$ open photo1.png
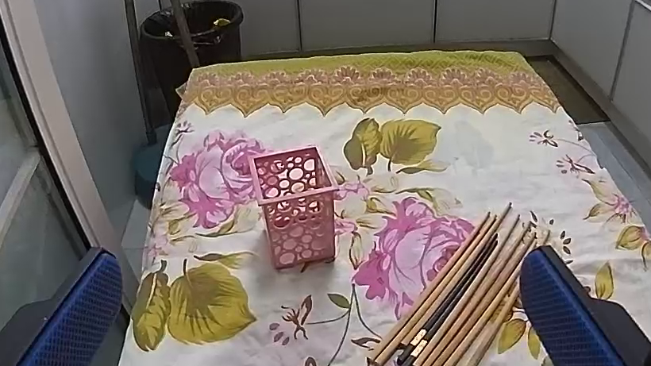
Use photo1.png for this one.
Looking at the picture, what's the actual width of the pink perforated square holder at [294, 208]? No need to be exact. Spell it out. Seventy millimetres
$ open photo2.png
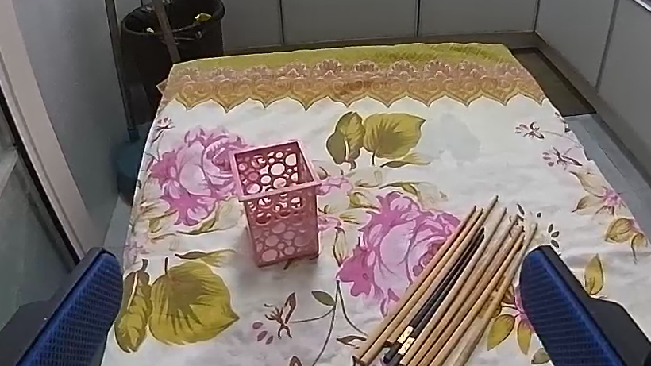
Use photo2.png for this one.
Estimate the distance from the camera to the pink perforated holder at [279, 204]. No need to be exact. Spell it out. Four hundred fifty-four millimetres
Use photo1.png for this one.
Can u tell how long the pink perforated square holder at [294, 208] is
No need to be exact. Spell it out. One hundred twenty-four millimetres
